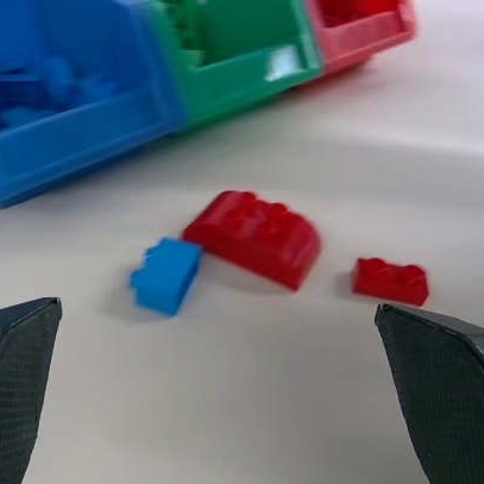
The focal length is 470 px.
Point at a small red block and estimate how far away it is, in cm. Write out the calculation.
Location: (390, 280)
Edge pixels: (353, 273), (428, 287)
Size in pixels = sqrt((428 - 353)^2 + (287 - 273)^2) = 76 px
True size ≈ 3.2 cm
Depth = focal length * true size / size in pixels = 470 * 3.2 / 76 = 19.8 cm
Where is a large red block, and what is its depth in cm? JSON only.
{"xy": [256, 237], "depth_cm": 21.7}
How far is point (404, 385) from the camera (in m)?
0.09
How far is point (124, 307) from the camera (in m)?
0.21
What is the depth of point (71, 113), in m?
0.23
